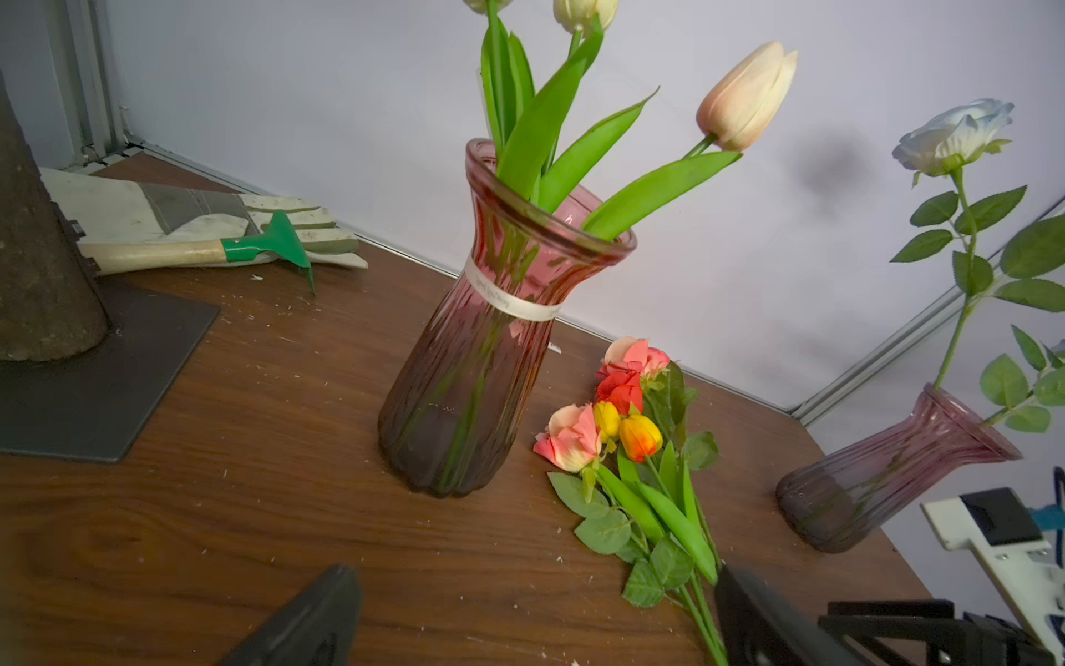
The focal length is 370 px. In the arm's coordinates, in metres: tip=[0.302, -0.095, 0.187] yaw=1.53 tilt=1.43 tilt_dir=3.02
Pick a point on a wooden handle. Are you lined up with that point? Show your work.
Wooden handle: pixel (173, 253)
Going straight down, the gripper lands: below the picture
Offset right in the picture ~ -0.253 m
Offset up in the picture ~ 0.249 m
Picture right, in the arm's axes = (cos(yaw), sin(yaw)) = (cos(1.53), sin(1.53)) = (0.041, 0.999)
Picture up, in the arm's axes = (-sin(yaw), cos(yaw)) = (-0.999, 0.041)
Move = offset right * picture right + offset up * picture up = -0.253 * (0.041, 0.999) + 0.249 * (-0.999, 0.041) = (-0.259, -0.243) m
Target = tip + move = (0.302, -0.095) + (-0.259, -0.243) = (0.043, -0.338) m
Length of the move = sqrt((-0.259)**2 + (-0.243)**2) = 0.355 m
Lined up (within 0.02 m)? 0.355 >= 0.02, so no
